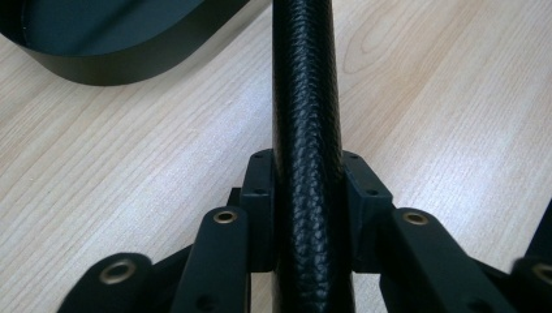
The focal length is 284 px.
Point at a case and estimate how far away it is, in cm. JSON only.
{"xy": [306, 98], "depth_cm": 9.1}
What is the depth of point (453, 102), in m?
0.183
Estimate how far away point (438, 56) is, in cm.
19.4
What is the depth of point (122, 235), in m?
0.159
